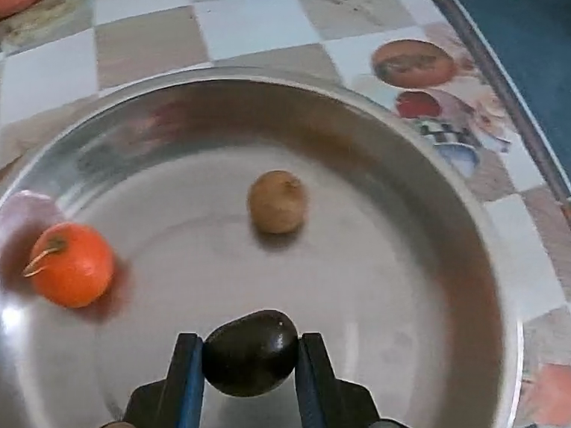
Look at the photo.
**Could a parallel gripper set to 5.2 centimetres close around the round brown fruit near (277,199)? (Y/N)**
Y.

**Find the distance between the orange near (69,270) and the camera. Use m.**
Its depth is about 0.18 metres.

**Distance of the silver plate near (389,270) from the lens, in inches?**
Looks like 8 inches.

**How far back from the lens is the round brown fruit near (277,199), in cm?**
About 19 centimetres from the camera.

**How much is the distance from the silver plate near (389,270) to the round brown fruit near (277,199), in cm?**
approx 6 centimetres

